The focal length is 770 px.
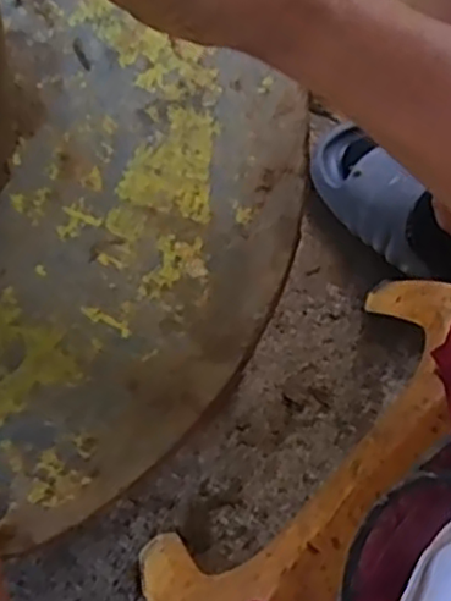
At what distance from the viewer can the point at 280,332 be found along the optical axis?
0.752m

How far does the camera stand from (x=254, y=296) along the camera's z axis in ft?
1.357

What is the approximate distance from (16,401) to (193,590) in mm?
191

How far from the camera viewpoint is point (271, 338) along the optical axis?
0.750 meters

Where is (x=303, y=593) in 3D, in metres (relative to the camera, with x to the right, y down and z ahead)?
(0.048, 0.176, 0.464)

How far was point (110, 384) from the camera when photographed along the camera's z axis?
41.0cm

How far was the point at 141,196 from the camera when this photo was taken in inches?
16.78

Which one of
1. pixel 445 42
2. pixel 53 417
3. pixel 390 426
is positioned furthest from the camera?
pixel 390 426

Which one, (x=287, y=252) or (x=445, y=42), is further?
(x=287, y=252)

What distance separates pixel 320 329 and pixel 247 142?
357 millimetres

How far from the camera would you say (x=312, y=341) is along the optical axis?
75.2cm

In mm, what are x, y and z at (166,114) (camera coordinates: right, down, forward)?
(-32, -104, 433)

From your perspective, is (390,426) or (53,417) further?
(390,426)

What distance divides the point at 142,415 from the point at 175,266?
0.266 feet

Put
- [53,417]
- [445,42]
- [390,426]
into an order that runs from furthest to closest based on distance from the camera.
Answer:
[390,426]
[53,417]
[445,42]

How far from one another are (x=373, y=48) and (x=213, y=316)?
197mm

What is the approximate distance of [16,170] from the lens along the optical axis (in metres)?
0.432

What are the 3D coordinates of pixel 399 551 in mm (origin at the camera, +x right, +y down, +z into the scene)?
(102, 147, 445)

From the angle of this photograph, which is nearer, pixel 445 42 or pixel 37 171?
pixel 445 42

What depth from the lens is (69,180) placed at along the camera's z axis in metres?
0.429

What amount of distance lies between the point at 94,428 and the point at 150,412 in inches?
1.18

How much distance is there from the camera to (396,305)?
0.631m

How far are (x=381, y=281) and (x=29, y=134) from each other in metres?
0.424
